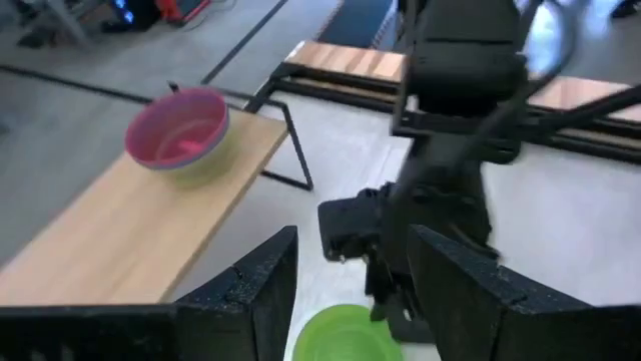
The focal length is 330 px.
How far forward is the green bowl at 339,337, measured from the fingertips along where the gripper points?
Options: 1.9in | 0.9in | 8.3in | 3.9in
8.3in
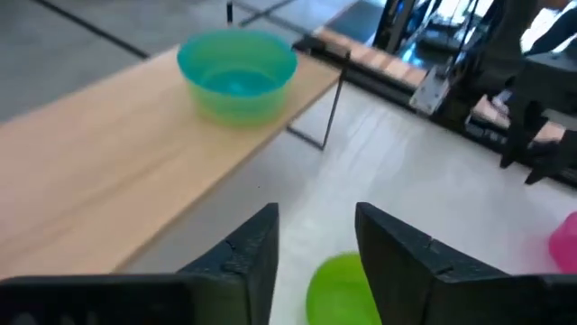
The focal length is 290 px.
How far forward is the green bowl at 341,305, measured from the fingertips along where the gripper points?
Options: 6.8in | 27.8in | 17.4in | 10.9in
6.8in
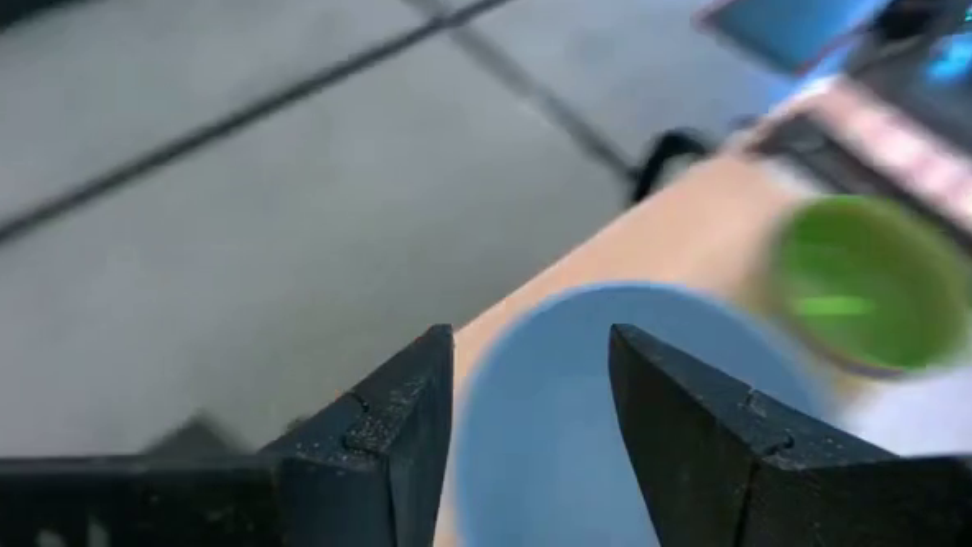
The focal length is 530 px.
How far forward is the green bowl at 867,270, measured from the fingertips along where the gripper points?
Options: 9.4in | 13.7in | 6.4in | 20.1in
9.4in
